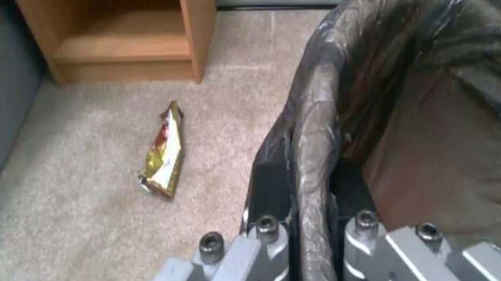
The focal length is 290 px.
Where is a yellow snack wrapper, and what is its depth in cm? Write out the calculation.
Location: (160, 174)
Edges: (154, 191), (180, 110)
Size in pixels = √((180 - 154)² + (191 - 110)²) = 85 px
Real size ≈ 17.9 cm
Distance from the camera = focal length × real size / size in pixels = 290 × 17.9 / 85 = 61.1 cm
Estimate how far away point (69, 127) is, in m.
0.692
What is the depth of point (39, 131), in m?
0.681
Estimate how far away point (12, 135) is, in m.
0.636
